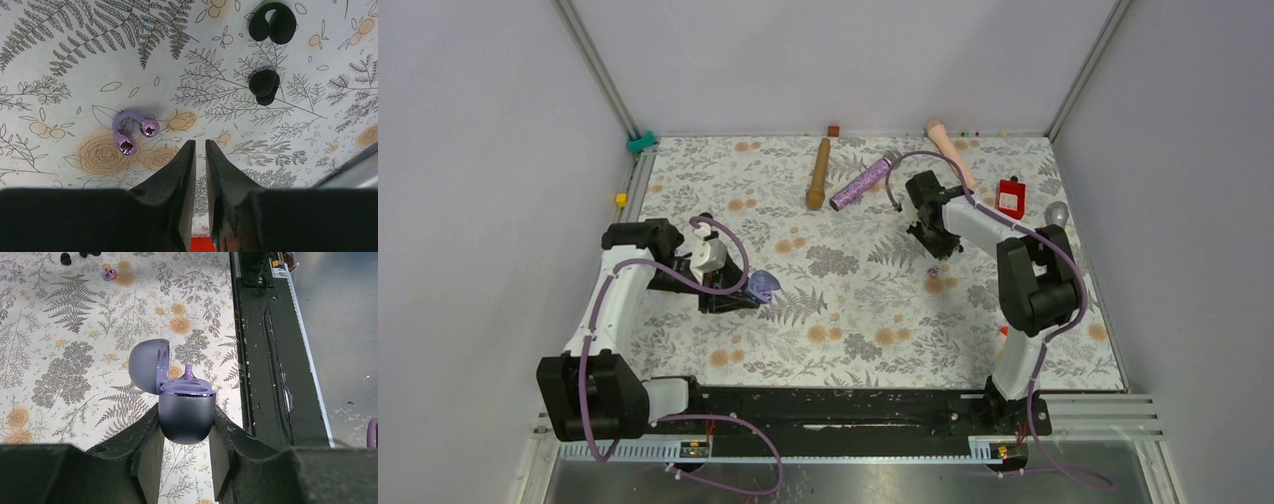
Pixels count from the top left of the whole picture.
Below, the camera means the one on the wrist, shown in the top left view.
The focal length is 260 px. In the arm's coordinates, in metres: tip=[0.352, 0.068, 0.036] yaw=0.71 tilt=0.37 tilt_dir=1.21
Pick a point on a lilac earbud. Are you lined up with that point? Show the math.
Lilac earbud: at (150, 127)
Where the gripper would land: (184, 110)
Gap right in the picture ≈ -0.025 m
Gap up in the picture ≈ -0.004 m
Picture right, in the arm's axes = (cos(yaw), sin(yaw)) = (cos(0.71), sin(0.71)) = (0.758, 0.652)
Picture up, in the arm's axes = (-sin(yaw), cos(yaw)) = (-0.652, 0.758)
Move = gap right × picture right + gap up × picture up = -0.025 × (0.758, 0.652) + (-0.004) × (-0.652, 0.758) = (-0.016, -0.019) m
Target = tip + move = (0.352, 0.068) + (-0.016, -0.019) = (0.336, 0.049) m
Length of the move = √((-0.016)² + (-0.019)²) = 0.025 m
Lined up (within 0.02 m)? 0.025 ≥ 0.02, so no
